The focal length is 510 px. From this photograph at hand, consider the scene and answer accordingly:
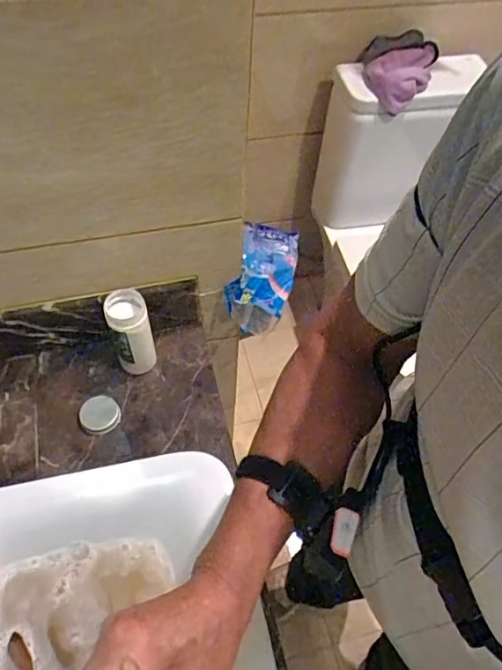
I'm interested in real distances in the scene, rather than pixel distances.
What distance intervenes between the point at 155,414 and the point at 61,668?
1.100 ft

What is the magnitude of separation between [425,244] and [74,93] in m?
0.41

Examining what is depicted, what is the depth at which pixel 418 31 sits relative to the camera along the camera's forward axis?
1228mm

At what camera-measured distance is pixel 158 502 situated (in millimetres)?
620

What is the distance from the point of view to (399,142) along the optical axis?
1365mm

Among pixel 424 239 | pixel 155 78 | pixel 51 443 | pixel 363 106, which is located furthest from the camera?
pixel 363 106

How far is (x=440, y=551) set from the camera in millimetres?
358

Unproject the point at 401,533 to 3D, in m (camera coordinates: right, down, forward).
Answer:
(0.114, 0.150, 0.389)

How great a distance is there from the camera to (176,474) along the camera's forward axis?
0.62 metres

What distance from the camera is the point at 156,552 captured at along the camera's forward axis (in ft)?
2.05

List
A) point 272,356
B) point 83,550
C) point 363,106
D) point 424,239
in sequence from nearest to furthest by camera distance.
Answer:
point 424,239
point 83,550
point 363,106
point 272,356

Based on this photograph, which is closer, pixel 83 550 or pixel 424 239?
pixel 424 239

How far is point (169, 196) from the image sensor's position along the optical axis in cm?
67.4

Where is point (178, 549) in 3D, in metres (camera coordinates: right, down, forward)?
(-0.085, 0.252, 0.605)

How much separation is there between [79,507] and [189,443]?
19.0 cm

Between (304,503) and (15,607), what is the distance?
0.40 metres

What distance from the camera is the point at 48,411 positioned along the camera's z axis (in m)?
0.78

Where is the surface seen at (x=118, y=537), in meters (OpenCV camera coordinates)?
(-0.162, 0.247, 0.628)

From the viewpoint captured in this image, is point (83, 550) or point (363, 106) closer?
point (83, 550)

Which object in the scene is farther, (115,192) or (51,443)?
(51,443)

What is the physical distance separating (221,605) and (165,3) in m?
0.52

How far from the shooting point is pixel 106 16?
1.537ft

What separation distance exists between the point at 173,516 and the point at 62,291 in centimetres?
36.3
